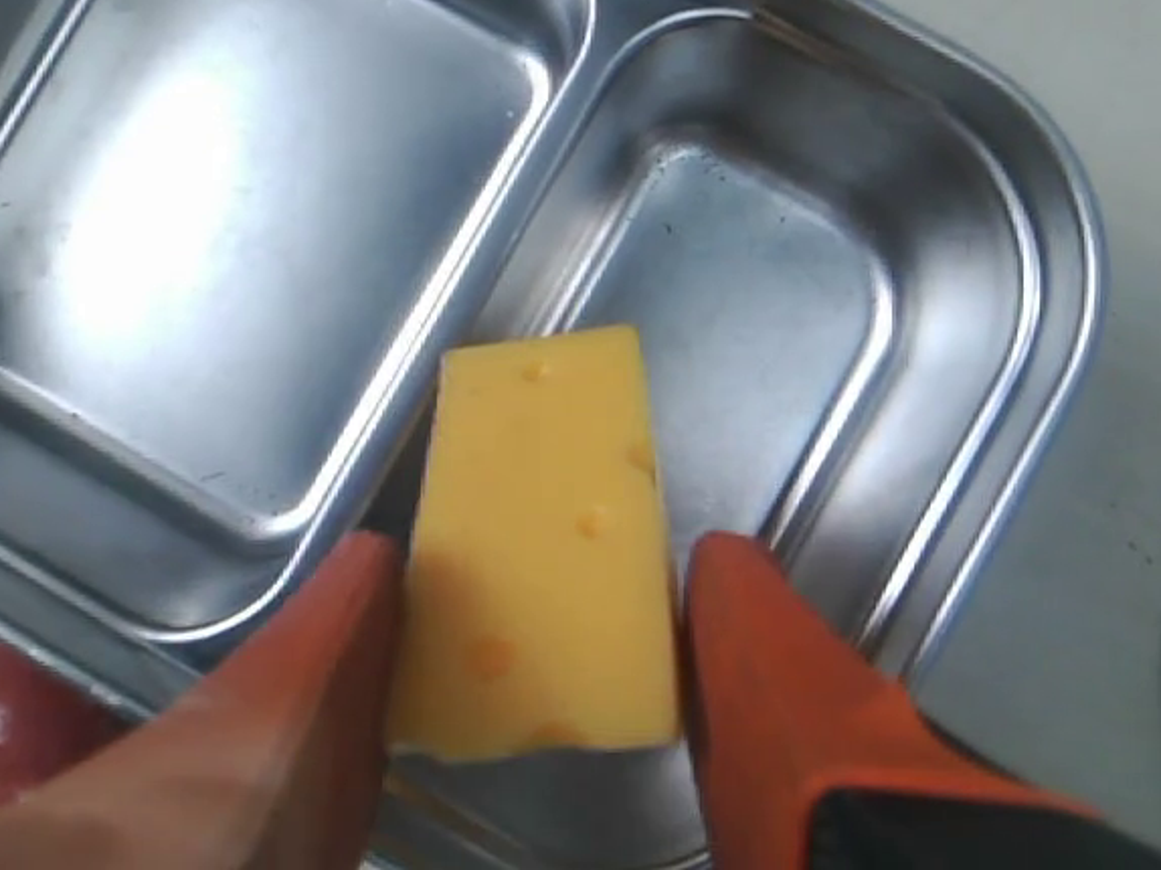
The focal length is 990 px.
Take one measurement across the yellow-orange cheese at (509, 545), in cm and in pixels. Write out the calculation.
Real size ~ 3.0 cm
Opposite edges: (413, 550), (666, 537)
Size in the image = sqrt((666 - 413)**2 + (550 - 537)**2) = 253 px
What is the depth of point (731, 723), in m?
0.10
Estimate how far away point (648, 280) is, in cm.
20.7
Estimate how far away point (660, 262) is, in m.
0.21
